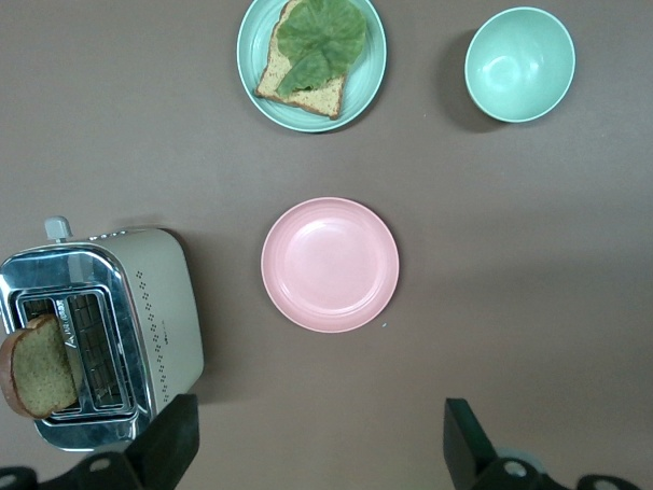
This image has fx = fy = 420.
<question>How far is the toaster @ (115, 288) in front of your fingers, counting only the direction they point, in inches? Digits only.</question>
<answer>11.6</answer>
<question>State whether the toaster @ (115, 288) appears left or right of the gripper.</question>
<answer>left</answer>
